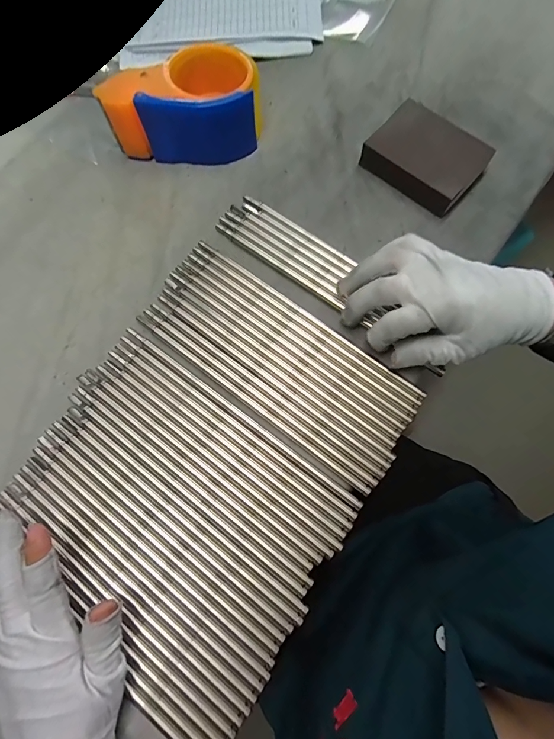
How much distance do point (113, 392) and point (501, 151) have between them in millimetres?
428

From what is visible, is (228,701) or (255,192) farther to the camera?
(255,192)

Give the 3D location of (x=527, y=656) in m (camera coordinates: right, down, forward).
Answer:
(0.112, 0.129, 0.158)

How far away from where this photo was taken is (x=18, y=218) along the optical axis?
0.345 metres

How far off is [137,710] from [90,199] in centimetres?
42.3

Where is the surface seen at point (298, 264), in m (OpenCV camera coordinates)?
(0.019, -0.093, 0.314)

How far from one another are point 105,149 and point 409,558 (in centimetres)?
47.7

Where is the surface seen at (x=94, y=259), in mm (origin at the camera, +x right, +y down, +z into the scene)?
(-169, -102, 327)

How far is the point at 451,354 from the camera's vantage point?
0.256 m

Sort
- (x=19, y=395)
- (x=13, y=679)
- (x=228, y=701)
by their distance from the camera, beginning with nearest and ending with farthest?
1. (x=13, y=679)
2. (x=228, y=701)
3. (x=19, y=395)

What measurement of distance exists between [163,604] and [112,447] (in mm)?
121

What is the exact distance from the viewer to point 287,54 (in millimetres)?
379

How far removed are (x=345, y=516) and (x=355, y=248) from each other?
0.226 m

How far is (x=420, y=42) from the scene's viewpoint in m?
0.374

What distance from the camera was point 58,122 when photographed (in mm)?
369

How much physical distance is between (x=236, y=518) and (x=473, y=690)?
6.37 inches

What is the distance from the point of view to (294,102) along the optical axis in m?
0.369

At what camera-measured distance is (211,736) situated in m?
0.230

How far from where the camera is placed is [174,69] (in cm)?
31.9

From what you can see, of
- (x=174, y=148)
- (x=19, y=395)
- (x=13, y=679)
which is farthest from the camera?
(x=174, y=148)

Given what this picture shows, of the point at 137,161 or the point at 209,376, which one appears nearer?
the point at 209,376

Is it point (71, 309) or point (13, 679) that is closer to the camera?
point (13, 679)

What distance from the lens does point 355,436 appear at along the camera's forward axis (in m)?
0.274
